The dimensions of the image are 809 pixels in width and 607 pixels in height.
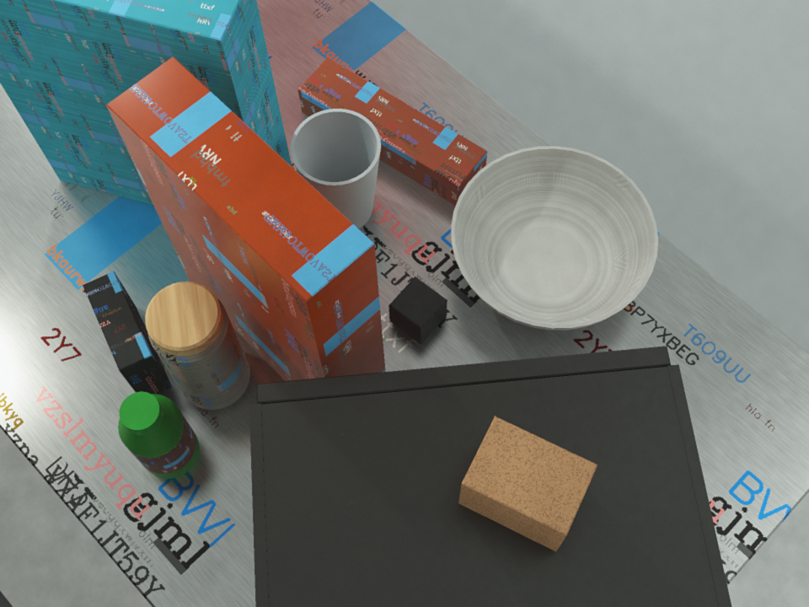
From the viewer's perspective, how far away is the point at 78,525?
1478mm

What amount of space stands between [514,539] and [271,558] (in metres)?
0.150

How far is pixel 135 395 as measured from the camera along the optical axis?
765 mm

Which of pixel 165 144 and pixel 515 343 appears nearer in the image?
pixel 165 144

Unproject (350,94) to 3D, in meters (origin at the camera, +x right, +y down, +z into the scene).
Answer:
(-0.051, -0.197, 0.957)

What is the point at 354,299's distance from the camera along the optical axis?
2.180ft

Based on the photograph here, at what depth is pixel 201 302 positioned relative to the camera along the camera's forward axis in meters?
0.761

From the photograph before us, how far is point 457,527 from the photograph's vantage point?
633 millimetres

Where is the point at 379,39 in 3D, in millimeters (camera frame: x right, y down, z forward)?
(-25, -267, 1030)

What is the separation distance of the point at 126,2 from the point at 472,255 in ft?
1.186

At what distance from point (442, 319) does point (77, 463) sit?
1.090 feet

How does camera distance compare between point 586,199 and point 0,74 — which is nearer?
point 0,74

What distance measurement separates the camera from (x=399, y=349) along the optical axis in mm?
890

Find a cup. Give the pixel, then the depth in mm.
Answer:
[339,159], 925 mm

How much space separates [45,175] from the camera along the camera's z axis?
0.968 m

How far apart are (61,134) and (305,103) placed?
227 mm

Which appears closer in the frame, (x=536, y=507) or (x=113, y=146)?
(x=536, y=507)

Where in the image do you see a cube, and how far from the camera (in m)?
[418,310], 0.866 m

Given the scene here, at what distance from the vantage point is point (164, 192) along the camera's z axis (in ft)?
2.358
